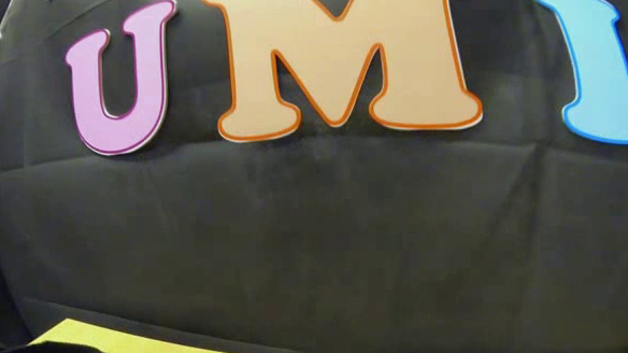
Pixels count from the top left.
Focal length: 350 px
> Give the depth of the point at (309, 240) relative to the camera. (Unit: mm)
Approximately 484 millimetres.
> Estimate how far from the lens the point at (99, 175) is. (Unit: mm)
Approximately 563 millimetres.
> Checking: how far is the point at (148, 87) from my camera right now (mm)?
Approximately 532 millimetres.
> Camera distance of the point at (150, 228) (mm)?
Approximately 547 millimetres.
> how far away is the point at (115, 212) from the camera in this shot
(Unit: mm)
Approximately 561 millimetres.
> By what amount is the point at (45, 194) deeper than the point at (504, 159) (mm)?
Approximately 187 millimetres.
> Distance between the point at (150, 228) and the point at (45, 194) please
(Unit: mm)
Approximately 310 millimetres.
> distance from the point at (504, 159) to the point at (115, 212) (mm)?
Approximately 618 millimetres.
